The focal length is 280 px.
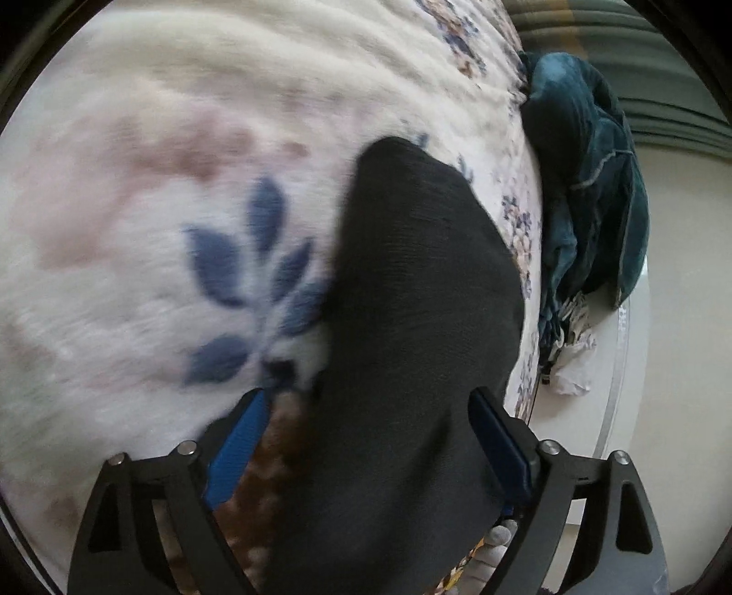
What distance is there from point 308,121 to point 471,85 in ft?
0.855

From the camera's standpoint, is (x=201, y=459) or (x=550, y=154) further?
(x=550, y=154)

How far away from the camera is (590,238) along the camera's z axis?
507mm

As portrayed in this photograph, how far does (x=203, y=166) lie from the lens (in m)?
0.064

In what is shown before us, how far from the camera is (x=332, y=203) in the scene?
0.341 feet

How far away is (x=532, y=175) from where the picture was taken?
44.3cm

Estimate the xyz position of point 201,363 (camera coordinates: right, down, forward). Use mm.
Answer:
(-48, 16, 70)

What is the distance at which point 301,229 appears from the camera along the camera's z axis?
0.310 feet

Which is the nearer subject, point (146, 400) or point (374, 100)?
point (146, 400)

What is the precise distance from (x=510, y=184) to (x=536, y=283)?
0.264m

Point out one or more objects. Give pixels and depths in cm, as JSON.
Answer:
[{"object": "blanket", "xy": [182, 160], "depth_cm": 5.8}, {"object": "dark cloth", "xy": [411, 344], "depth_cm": 10.4}]

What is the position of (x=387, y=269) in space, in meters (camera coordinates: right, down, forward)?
(0.007, -0.015, 0.103)

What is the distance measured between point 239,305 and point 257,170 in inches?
1.73

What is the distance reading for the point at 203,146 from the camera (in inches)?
2.45

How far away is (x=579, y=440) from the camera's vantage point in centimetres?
66.9

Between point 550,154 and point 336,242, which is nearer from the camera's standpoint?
point 336,242

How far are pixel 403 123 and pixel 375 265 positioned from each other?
10.0 cm

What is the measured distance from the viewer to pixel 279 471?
9.5cm
